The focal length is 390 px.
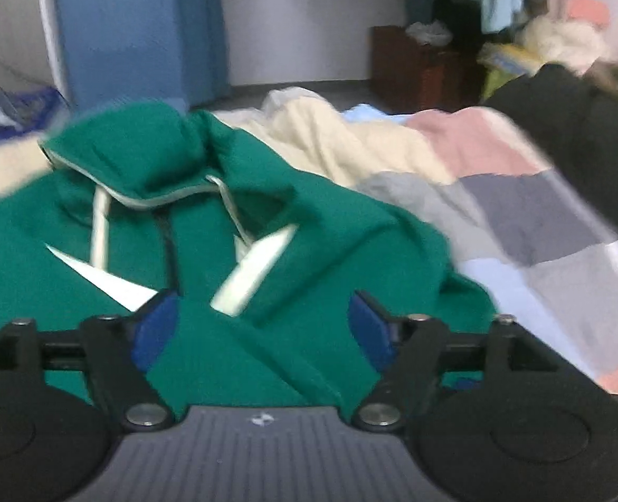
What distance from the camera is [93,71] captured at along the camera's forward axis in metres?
0.965

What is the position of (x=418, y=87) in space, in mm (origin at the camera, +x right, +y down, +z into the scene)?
(539, -760, 1731)

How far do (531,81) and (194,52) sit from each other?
5.025ft

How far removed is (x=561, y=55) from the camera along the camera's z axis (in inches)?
50.89

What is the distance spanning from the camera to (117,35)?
0.931m

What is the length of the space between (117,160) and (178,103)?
806mm

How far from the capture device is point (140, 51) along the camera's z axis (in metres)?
0.981

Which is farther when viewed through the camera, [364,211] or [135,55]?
[135,55]

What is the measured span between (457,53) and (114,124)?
1.692 meters

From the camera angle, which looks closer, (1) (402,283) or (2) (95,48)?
(1) (402,283)

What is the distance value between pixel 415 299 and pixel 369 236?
0.070m

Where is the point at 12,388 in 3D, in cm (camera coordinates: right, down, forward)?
(-5.5, 2.8, 5.7)

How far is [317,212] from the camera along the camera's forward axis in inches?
12.61

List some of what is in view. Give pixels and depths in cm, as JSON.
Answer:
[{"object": "green hoodie", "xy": [213, 242], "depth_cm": 42.1}, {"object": "patchwork quilt", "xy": [529, 201], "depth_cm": 51.5}, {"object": "blue board", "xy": [118, 26], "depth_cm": 91.8}, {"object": "dark fur-trimmed coat", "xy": [593, 137], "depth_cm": 48.6}]

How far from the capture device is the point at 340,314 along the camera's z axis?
0.320m

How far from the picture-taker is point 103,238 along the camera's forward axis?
0.378 metres

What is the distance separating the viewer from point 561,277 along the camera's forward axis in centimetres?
41.5
